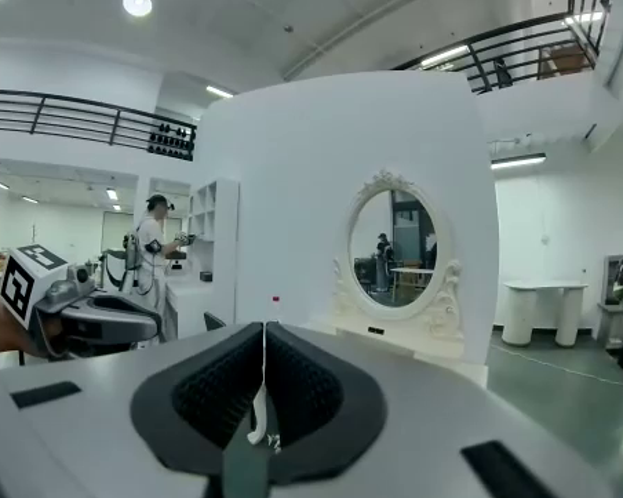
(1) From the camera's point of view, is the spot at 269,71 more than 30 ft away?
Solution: no
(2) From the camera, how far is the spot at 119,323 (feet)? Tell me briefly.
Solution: Measured from the camera, the spot at 119,323 is 0.5 ft away.
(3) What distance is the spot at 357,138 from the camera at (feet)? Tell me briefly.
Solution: The distance between the lens and the spot at 357,138 is 3.6 ft.
